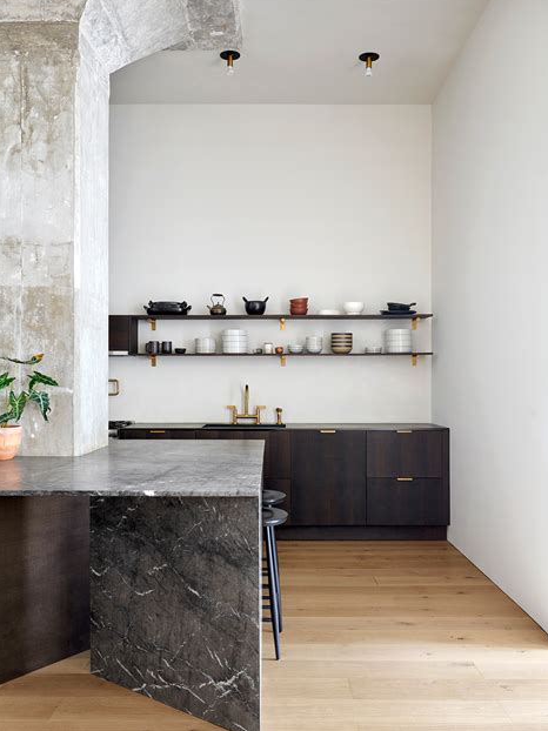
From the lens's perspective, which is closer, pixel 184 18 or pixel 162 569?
pixel 162 569

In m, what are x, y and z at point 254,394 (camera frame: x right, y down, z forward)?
(-0.16, 0.24, 5.18)

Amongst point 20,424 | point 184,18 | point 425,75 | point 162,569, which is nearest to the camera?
point 162,569

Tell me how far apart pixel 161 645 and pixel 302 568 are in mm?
1778

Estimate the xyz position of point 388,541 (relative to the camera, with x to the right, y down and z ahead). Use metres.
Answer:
(0.86, 1.31, 4.67)

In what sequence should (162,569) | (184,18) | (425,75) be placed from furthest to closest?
(425,75) → (184,18) → (162,569)

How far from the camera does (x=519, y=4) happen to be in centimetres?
336

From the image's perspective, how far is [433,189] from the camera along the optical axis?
16.9 feet

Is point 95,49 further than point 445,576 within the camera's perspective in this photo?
No

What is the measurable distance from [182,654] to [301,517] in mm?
2362

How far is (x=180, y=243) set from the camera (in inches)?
206

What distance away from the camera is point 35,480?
2.23m

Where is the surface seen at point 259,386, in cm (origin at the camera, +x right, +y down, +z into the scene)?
(-12, 17, 519)

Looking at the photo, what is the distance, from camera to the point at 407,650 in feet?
9.15

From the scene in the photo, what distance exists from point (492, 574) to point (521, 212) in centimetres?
212

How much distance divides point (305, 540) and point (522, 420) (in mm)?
2002

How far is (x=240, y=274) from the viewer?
5220mm

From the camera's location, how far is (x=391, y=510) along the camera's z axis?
15.2 feet

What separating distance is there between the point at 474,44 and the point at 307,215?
5.77 feet

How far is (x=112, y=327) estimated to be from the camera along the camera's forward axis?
4.98 metres

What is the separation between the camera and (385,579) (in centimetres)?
376

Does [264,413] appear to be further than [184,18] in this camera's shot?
Yes

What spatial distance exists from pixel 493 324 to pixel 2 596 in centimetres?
296
